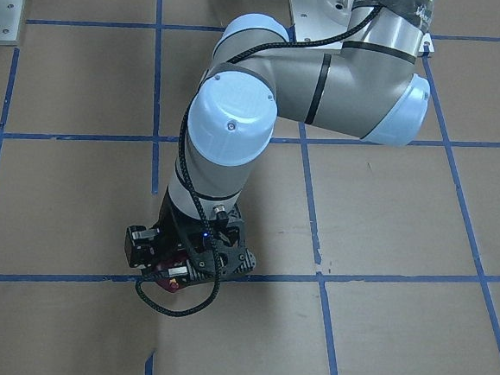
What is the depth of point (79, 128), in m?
0.98
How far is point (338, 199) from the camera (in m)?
0.93
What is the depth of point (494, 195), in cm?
94.7
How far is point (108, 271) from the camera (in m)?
0.86
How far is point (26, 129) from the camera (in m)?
0.97
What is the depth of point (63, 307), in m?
0.83
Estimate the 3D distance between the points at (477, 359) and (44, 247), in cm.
62.2
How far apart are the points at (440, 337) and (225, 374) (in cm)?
30.3
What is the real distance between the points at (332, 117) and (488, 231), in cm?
45.2
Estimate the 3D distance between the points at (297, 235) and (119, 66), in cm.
42.4
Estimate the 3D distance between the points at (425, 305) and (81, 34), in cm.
72.5
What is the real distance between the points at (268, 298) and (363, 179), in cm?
25.6
